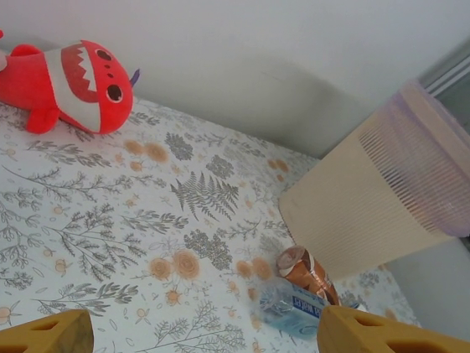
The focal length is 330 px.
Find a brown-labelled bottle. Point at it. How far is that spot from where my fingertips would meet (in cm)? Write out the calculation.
Where the fingertips would meet: at (205, 324), depth ≈ 9.3 cm
Brown-labelled bottle: at (307, 272), depth ≈ 49.9 cm
Forward = object depth − fingertip depth = 49.9 − 9.3 = 40.6 cm
Right of the fingertips ≈ 16.3 cm
Down from the fingertips ≈ 7.2 cm
Straight-line distance = √(forward² + right² + down²) = √(40.6² + 16.3² + 7.2²) = 44.3 cm
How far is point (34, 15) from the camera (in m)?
0.48
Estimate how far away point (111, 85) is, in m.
0.42
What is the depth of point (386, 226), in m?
0.50
